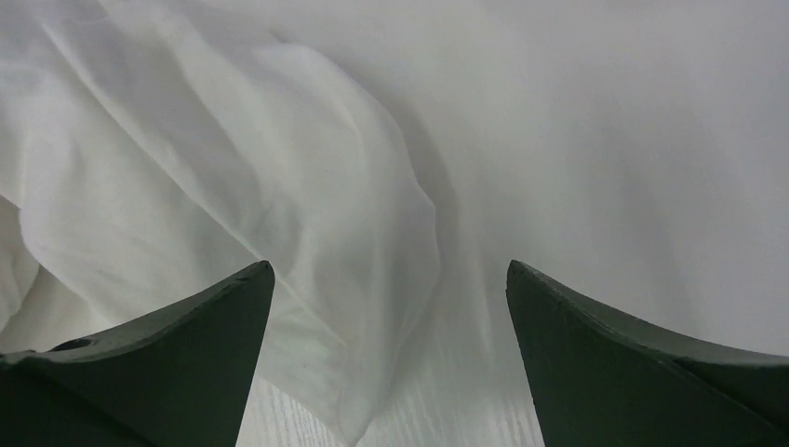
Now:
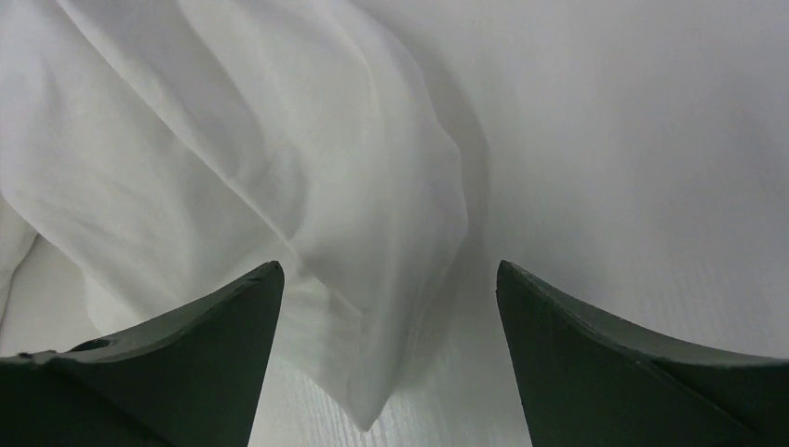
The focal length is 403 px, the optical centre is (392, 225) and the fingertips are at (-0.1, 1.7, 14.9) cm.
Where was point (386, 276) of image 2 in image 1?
[370, 307]
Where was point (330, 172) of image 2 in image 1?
[321, 219]
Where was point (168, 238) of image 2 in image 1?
[178, 280]
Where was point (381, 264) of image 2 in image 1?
[365, 298]
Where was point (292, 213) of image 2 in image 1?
[287, 255]
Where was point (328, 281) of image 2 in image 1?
[318, 314]
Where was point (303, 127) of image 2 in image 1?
[297, 179]
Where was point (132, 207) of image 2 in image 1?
[148, 253]
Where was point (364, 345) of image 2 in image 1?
[349, 372]
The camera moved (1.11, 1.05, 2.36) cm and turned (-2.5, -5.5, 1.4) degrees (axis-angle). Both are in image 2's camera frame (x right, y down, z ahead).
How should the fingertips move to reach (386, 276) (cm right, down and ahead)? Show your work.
Match in image 1: (370, 307)
Lens distortion: small
Corrected for the turn = (370, 307) rotated by (2.5, 5.5, -1.4) degrees = (411, 289)
Shift in x = 411 - 386 = 25 px
Pixels from centre = 411 - 392 = 19 px
Depth = (focal length * move right - pixels from centre * move ahead) / shift = (403 * 1.11 - 19 * 2.36) / 25 = (447.33 - 44.84) / 25 = 402.49 / 25 = 16.1 cm
Right of the camera = (x - centre x) * depth / focal length = (386 - 392) * 16.1 / 403 = -0.2 cm
Down from the camera = (y - centre y) * depth / focal length = (276 - 225) * 16.1 / 403 = 2.0 cm
From the fingertips = (right, down, depth) - fingertips = (-0.2, 2.0, 16.1) - (-0.1, 1.7, 14.9) = (-0.1, 0.3, 1.2) cm
Between the fingers? maybe
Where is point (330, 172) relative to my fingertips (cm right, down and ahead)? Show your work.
Match in image 1: (321, 219)
Lens distortion: small
Corrected for the turn = (321, 219) rotated by (2.5, 5.5, -1.4) degrees = (360, 203)
Shift in y = 203 - 172 = 31 px
Pixels from centre = 203 - 225 = -22 px
Depth = (focal length * move down - pixels from centre * move ahead) / shift = (403 * 1.05 - (-22) * 2.36) / 31 = (423.15 - (-51.92)) / 31 = 475.07 / 31 = 15.3 cm
Right of the camera = (x - centre x) * depth / focal length = (330 - 392) * 15.3 / 403 = -2.4 cm
Down from the camera = (y - centre y) * depth / focal length = (172 - 225) * 15.3 / 403 = -2.0 cm
From the fingertips = (right, down, depth) - fingertips = (-2.4, -2.0, 15.3) - (-0.1, 1.7, 14.9) = (-2.3, -3.7, 0.4) cm
Between the fingers? no
